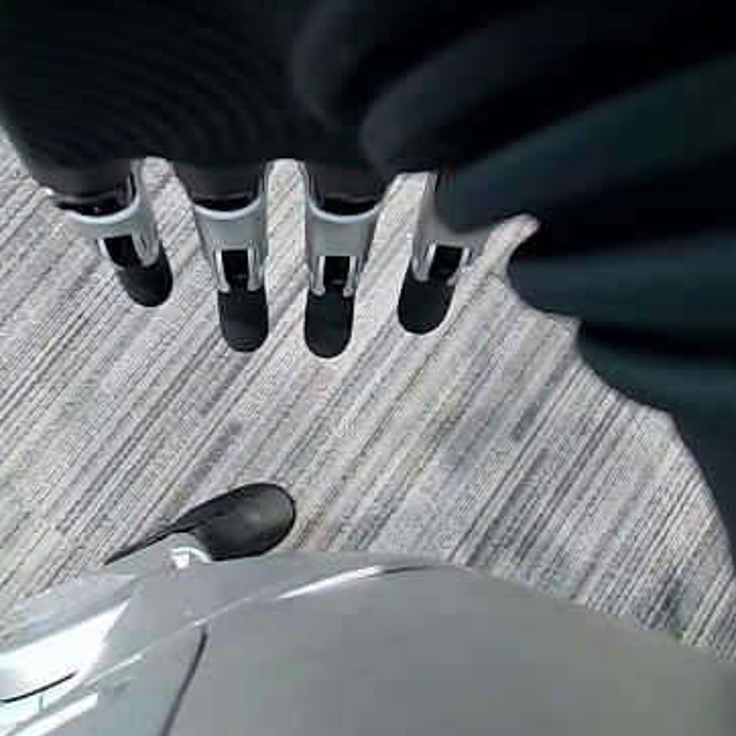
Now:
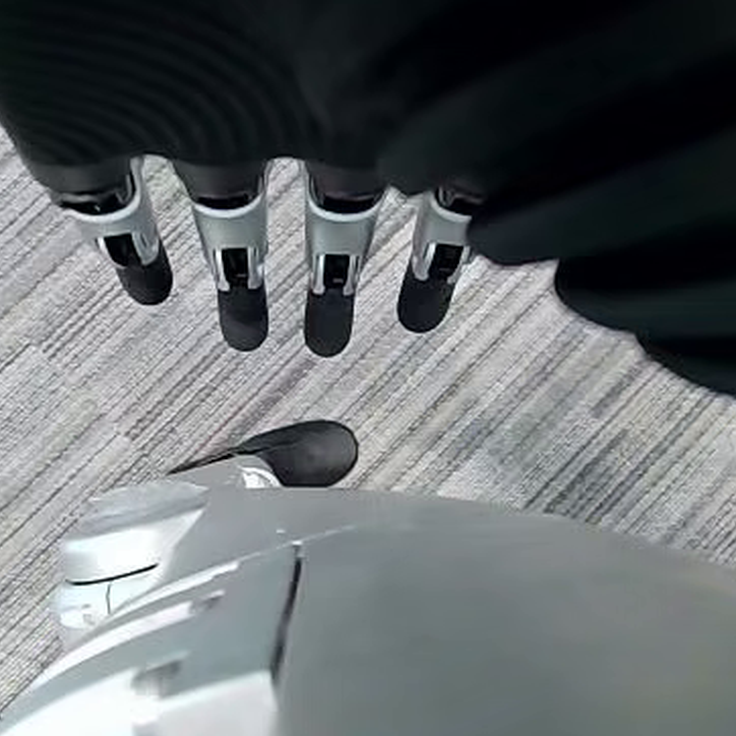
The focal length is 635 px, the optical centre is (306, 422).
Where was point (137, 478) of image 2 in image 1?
[74, 572]
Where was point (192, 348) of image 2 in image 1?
[113, 432]
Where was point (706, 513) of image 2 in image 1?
[632, 518]
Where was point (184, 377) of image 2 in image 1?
[109, 461]
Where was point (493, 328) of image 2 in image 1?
[406, 370]
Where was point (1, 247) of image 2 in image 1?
out of view
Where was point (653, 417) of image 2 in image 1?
[569, 433]
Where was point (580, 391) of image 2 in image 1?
[498, 418]
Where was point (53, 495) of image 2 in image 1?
out of view
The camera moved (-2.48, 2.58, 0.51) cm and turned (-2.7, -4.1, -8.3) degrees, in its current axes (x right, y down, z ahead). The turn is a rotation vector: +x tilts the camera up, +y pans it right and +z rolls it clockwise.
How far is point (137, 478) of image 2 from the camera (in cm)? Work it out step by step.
Same point in image 1: (74, 572)
Lens distortion: small
With the camera's turn undone = (74, 572) rotated by (2.7, 4.1, 8.3) degrees = (110, 507)
Parallax in y = 507 − 478 = 29 px
Pixels from centre = 507 − 422 = 85 px
Depth = (focal length × move down − pixels from centre × move ahead) / parallax = (635 × 2.58 − 85 × 0.51) / 29 = (1638.3 − 43.35) / 29 = 1594.95 / 29 = 55.0 cm
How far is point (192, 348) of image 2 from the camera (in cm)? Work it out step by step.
Same point in image 1: (113, 432)
Lens distortion: small
With the camera's turn undone = (113, 432) rotated by (2.7, 4.1, 8.3) degrees = (164, 378)
Parallax in y = 378 − 348 = 30 px
Pixels from centre = 378 − 422 = -44 px
Depth = (focal length × move down − pixels from centre × move ahead) / parallax = (635 × 2.58 − (-44) × 0.51) / 30 = (1638.3 − (-22.44)) / 30 = 1660.74 / 30 = 55.4 cm
